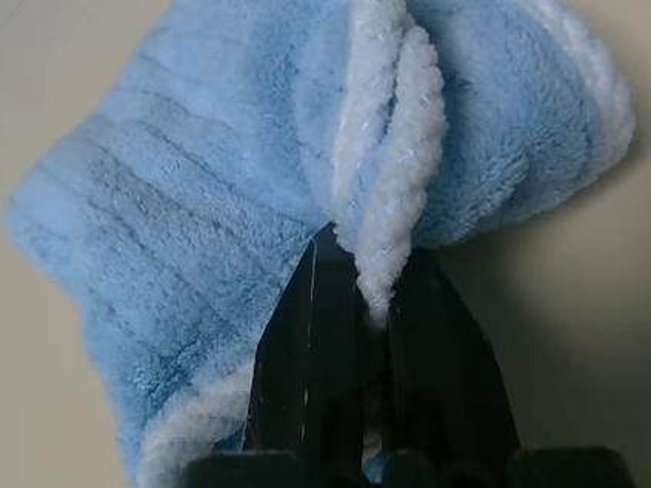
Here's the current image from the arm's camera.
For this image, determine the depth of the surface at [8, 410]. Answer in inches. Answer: 8.4 inches.
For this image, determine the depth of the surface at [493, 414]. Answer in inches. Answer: 3.0 inches.
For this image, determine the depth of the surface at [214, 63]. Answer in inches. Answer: 5.2 inches.
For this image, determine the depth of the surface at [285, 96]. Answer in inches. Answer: 4.9 inches.
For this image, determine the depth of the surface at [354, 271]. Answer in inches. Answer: 4.1 inches.
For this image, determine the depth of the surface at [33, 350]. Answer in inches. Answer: 8.6 inches.
